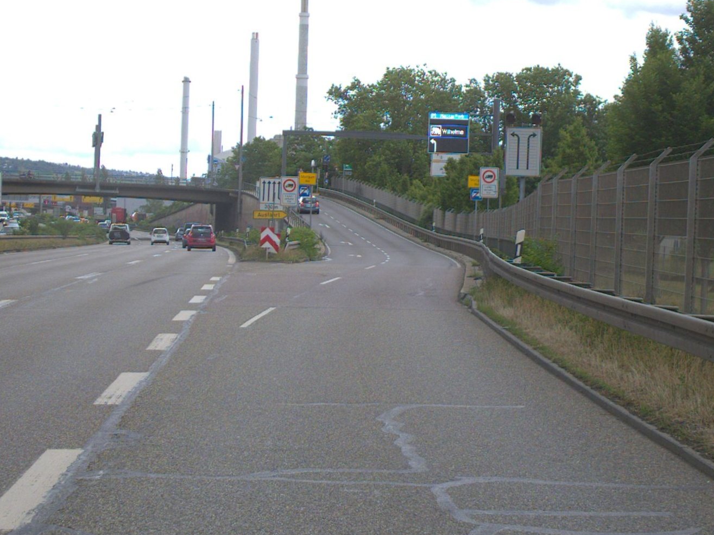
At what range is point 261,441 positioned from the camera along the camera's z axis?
12.4m

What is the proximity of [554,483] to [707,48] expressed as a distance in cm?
2543

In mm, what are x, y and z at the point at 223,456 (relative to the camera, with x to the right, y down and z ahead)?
(-829, 1164, 11558)

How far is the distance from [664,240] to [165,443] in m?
11.4

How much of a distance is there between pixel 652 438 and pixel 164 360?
7.56 meters

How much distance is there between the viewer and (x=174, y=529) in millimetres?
8911

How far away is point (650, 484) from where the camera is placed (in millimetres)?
10568

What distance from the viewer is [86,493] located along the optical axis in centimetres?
988

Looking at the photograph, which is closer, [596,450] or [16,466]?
[16,466]

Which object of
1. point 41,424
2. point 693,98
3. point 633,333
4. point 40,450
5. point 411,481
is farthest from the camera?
point 693,98

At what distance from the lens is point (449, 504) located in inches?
382

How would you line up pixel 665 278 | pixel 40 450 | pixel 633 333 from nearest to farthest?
pixel 40 450 < pixel 633 333 < pixel 665 278

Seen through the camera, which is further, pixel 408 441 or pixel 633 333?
pixel 633 333

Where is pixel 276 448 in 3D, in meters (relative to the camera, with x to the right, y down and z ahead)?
(-0.52, 1.16, 11.98)

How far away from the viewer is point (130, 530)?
8.78 m

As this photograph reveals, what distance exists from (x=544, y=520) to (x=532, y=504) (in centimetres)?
38

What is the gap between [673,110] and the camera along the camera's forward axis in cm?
3394

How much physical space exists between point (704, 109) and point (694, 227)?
1365 cm

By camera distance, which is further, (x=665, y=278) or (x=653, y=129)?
(x=653, y=129)

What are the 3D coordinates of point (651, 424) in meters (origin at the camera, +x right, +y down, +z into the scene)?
(2.10, 1.11, 13.33)

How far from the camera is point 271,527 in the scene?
29.5ft

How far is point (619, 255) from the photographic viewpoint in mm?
26311

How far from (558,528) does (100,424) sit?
5143 millimetres
